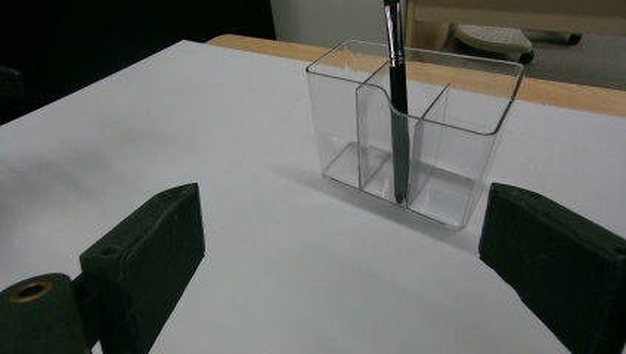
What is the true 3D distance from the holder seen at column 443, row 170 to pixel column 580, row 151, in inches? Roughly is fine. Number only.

6

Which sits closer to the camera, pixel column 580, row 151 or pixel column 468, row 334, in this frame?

pixel column 468, row 334

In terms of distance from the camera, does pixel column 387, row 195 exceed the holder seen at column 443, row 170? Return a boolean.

true

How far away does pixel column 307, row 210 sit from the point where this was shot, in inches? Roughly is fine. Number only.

10

